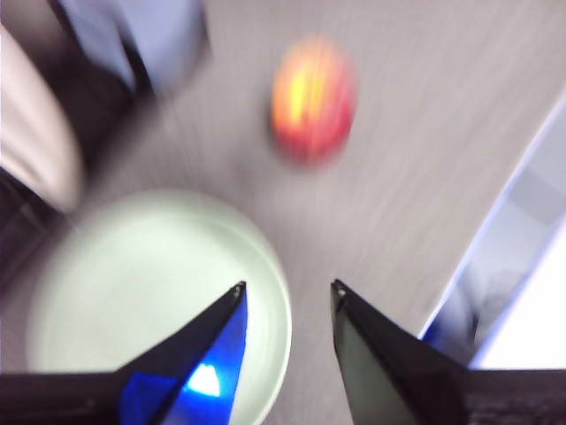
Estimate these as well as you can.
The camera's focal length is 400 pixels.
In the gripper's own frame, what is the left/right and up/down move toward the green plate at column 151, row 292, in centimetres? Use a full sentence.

The alignment correction needed for the green plate at column 151, row 292 in the end effector's frame is 11.4 centimetres to the left and 10.7 centimetres down.

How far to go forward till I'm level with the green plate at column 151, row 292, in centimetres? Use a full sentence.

The forward distance from the fingertips along the gripper's pointing direction to the green plate at column 151, row 292 is 17.5 centimetres.

